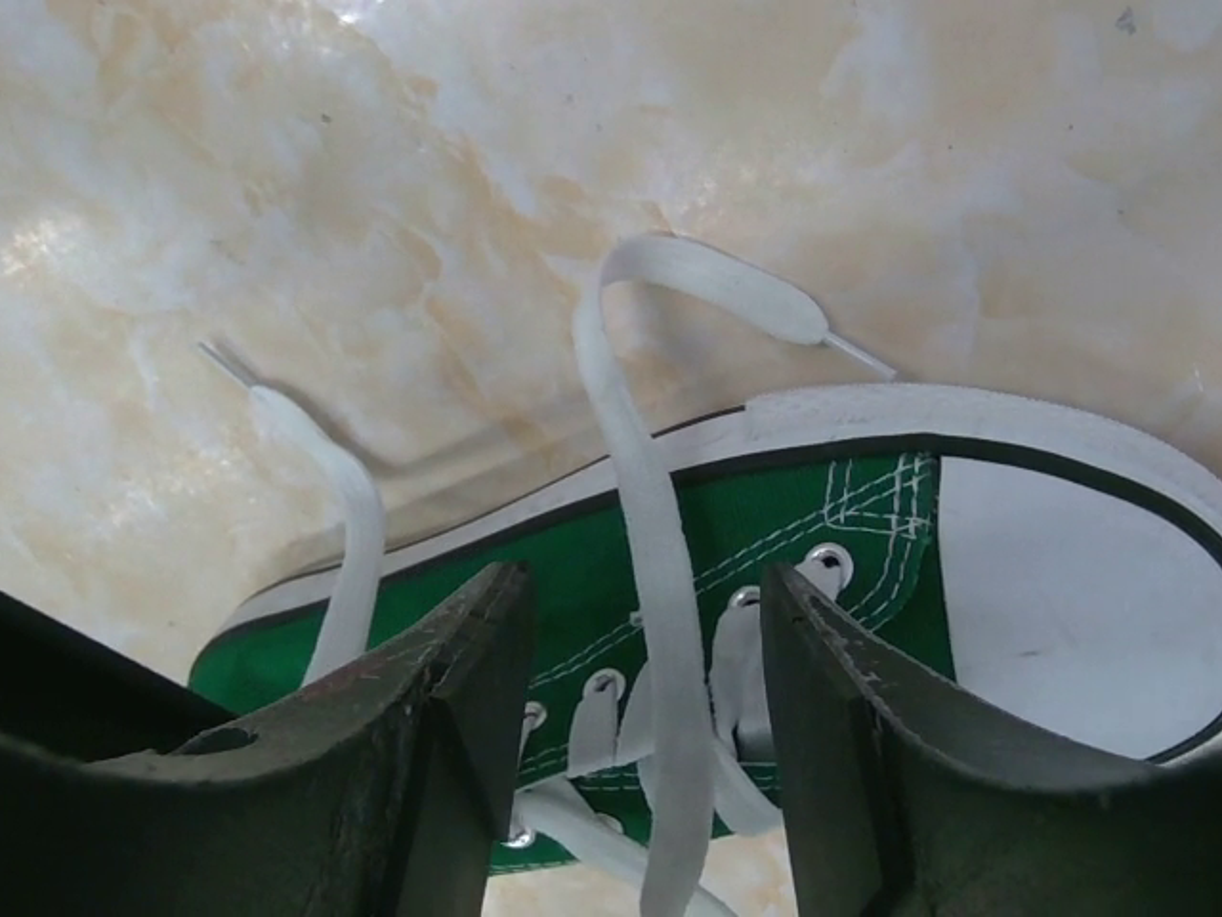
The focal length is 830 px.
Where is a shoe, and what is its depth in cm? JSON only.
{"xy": [1016, 535], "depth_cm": 14.4}
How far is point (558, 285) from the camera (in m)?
0.188
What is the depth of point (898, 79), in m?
0.157
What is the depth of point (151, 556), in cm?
25.1
